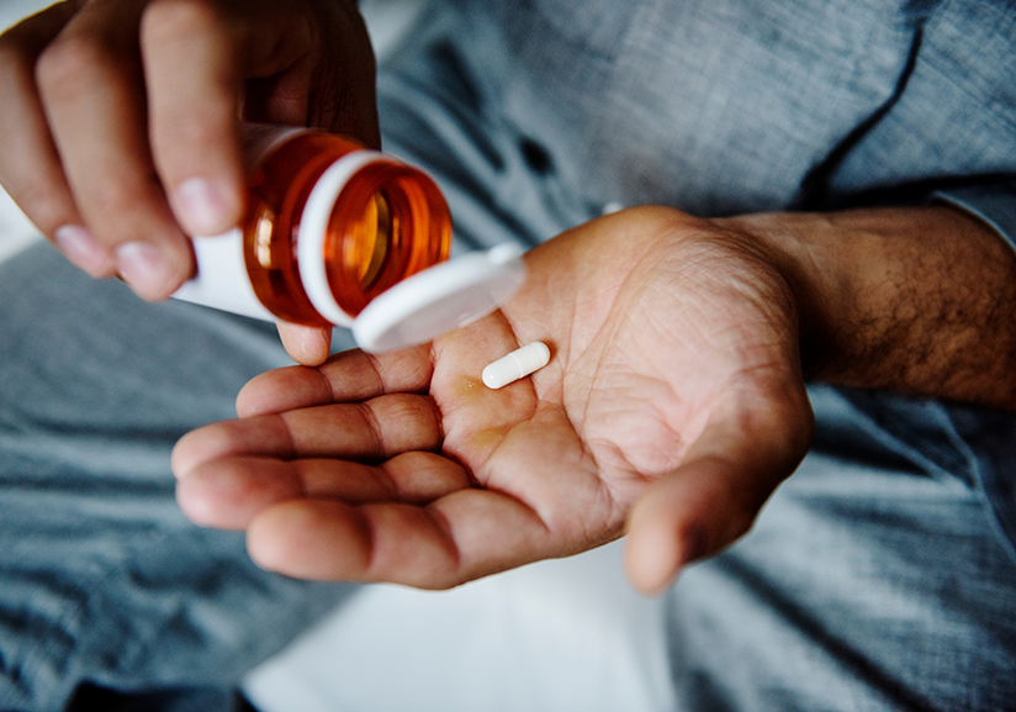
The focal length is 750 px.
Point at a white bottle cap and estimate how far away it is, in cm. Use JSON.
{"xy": [440, 299], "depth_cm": 15.5}
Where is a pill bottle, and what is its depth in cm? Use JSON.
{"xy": [345, 246], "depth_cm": 15.8}
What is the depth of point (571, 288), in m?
0.219
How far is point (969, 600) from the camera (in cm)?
20.0
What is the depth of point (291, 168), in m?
0.160
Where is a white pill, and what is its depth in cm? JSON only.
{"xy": [517, 365], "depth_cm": 19.9}
